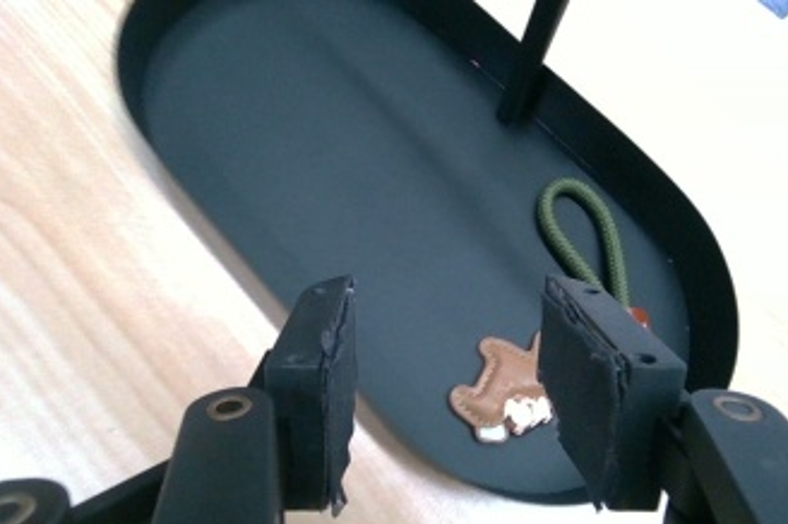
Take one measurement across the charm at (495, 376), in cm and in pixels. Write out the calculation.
Physical size: about 4.0 cm
Endpoints: (487, 337), (507, 436)
Apparent size = sqrt((507 - 487)^2 + (436 - 337)^2) = 101 px
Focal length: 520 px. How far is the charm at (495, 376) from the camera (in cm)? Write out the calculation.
Depth = focal length * physical size / apparent size = 520 * 4.0 / 101 = 20.6 cm
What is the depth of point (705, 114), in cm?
26.6
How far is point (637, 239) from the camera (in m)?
0.24
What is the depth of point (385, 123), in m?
0.25
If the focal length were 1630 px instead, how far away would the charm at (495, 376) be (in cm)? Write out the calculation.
Depth = focal length * physical size / apparent size = 1630 * 4.0 / 101 = 64.6 cm
